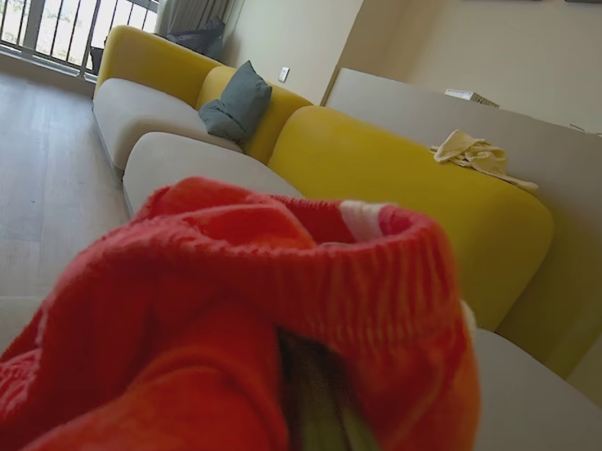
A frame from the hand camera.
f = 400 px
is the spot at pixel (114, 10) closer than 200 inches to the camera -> Yes.
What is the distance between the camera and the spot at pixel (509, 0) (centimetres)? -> Roughly 156.7 centimetres.
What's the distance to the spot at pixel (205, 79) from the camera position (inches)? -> Roughly 93.2 inches.
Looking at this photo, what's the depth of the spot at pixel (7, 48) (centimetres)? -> Roughly 264.7 centimetres.
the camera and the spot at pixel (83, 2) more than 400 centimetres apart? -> No.
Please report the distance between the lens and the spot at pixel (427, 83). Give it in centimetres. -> Roughly 180.8 centimetres.
